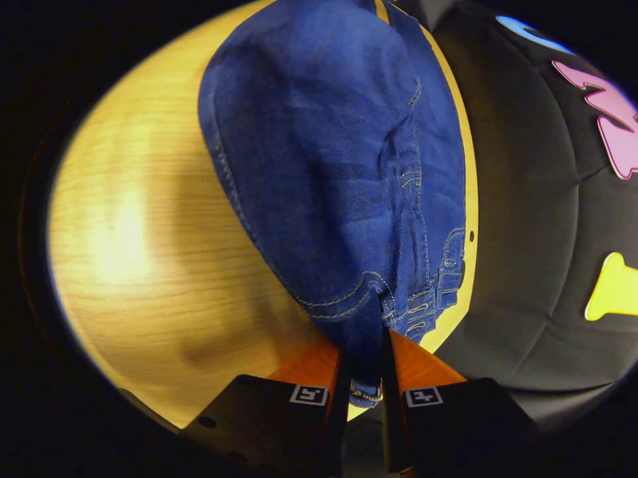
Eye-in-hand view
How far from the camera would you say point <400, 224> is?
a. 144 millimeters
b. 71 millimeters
a. 144 millimeters
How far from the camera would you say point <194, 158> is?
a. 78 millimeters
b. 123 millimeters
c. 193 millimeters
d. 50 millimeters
a. 78 millimeters
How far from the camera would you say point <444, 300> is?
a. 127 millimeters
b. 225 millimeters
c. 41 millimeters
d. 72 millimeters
b. 225 millimeters
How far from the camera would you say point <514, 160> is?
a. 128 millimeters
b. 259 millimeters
b. 259 millimeters
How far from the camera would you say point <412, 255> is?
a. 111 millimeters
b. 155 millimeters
b. 155 millimeters
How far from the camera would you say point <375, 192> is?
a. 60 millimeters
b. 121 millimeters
b. 121 millimeters
